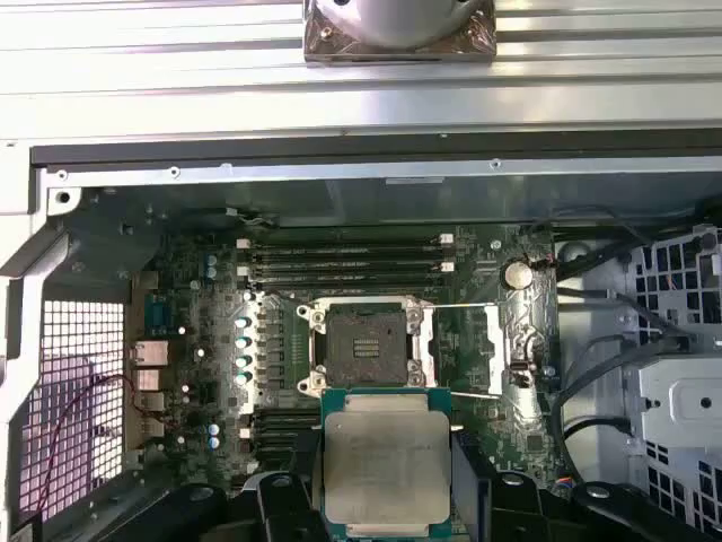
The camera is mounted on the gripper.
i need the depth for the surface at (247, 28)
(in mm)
It's 377 mm away.
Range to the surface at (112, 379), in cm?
Close to 28.3 cm.
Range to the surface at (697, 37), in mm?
Depth: 363 mm.
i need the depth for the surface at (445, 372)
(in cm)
Looks like 33.0 cm.
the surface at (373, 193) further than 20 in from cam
No
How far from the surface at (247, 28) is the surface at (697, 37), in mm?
Roughly 372 mm.
